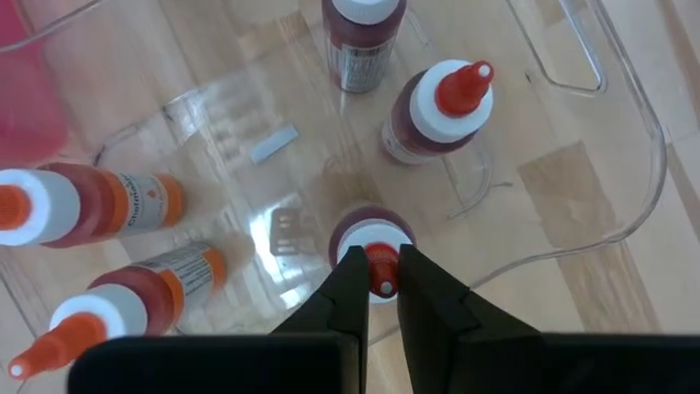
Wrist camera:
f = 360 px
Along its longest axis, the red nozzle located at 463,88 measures 2.2 centimeters.
